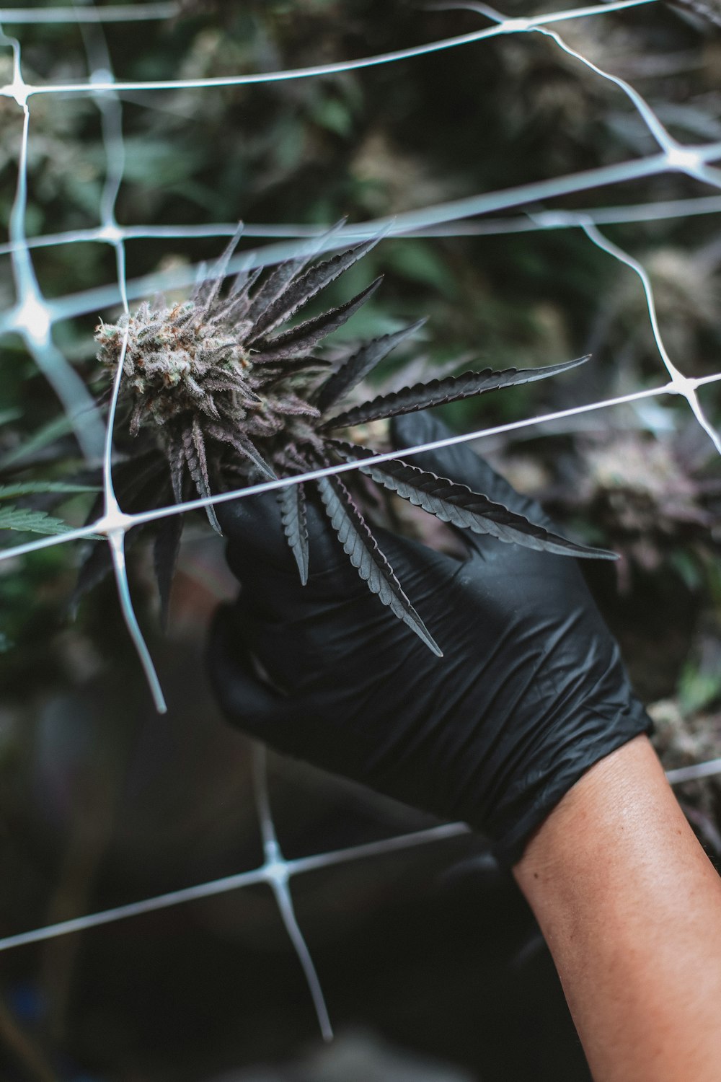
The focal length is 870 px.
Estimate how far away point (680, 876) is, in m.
0.29
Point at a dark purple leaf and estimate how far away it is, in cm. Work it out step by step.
Pixel: (463, 506)
Endpoints: (331, 445), (616, 557)
Span in pixels = √((616 - 331)² + (557 - 445)²) = 306 px
Physical span ≈ 9.9 cm
Depth = focal length × physical span / span in pixels = 870 × 9.9 / 306 = 28.1 cm
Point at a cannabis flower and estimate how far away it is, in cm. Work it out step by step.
Pixel: (285, 415)
Endpoints: (99, 333), (608, 554)
Span in pixels = √((608 - 99)² + (554 - 333)²) = 555 px
Physical span ≈ 18.5 cm
Depth = focal length × physical span / span in pixels = 870 × 18.5 / 555 = 29.0 cm
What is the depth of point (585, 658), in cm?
32.7
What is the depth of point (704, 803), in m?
0.37
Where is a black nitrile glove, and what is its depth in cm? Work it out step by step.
Pixel: (411, 697)
Endpoints: (242, 590), (628, 739)
Span in pixels = √((628 - 242)² + (739 - 590)²) = 414 px
Physical span ≈ 15.4 cm
Depth = focal length × physical span / span in pixels = 870 × 15.4 / 414 = 32.4 cm
